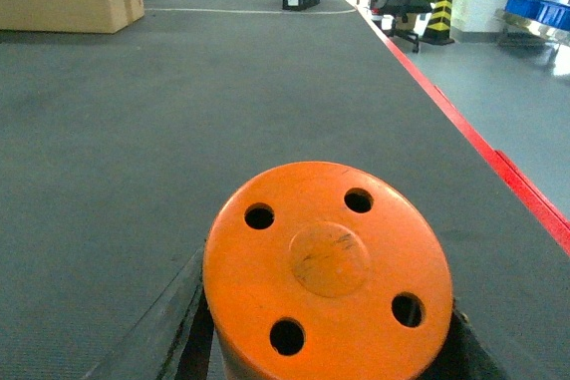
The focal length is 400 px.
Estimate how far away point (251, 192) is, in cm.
7.7
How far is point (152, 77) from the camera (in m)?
0.836
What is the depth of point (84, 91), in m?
0.764
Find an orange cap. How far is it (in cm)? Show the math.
Pixel: (327, 275)
Edges: (203, 276), (449, 276)
Size in the image = 449 − 203 = 246 px
Physical size ≈ 4.5 cm
Depth = focal length × physical size / size in the image = 400 × 4.5 / 246 = 7.3 cm
